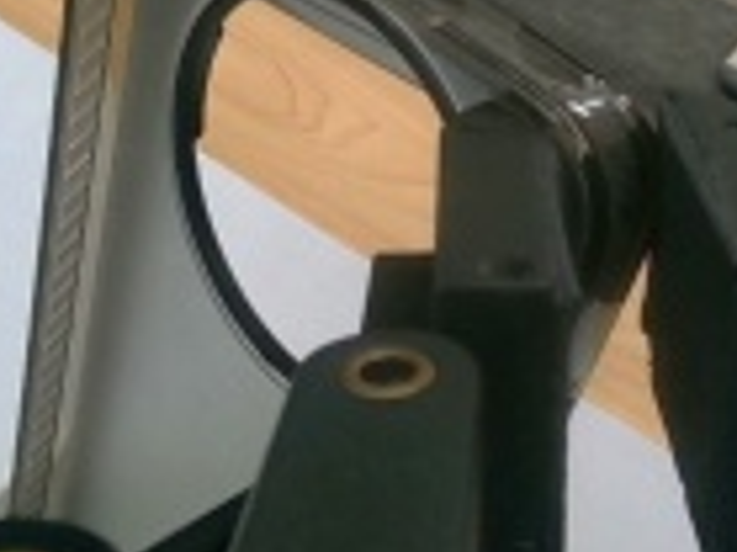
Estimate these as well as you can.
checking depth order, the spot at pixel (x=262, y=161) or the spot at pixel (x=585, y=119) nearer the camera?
the spot at pixel (x=585, y=119)

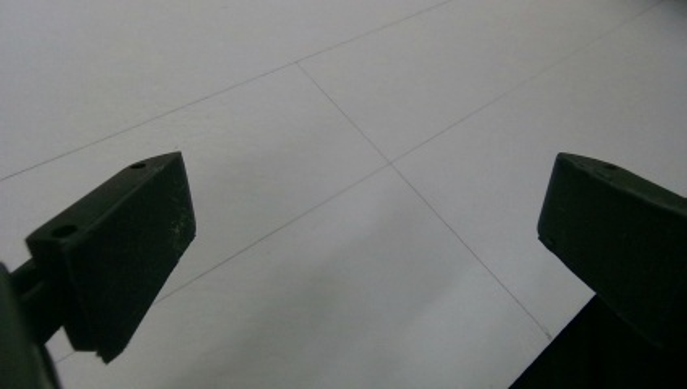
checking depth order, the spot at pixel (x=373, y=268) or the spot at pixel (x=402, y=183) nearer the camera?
the spot at pixel (x=373, y=268)

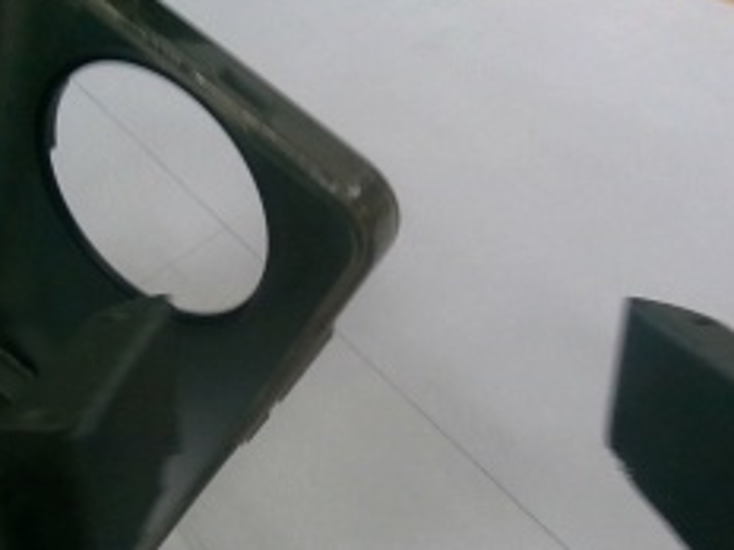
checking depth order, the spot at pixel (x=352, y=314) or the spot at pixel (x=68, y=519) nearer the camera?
the spot at pixel (x=68, y=519)

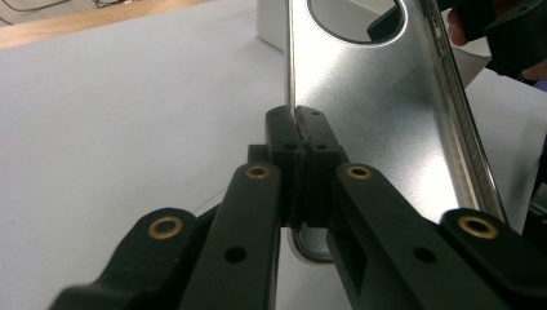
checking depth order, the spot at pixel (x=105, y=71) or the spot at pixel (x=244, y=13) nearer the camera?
the spot at pixel (x=105, y=71)

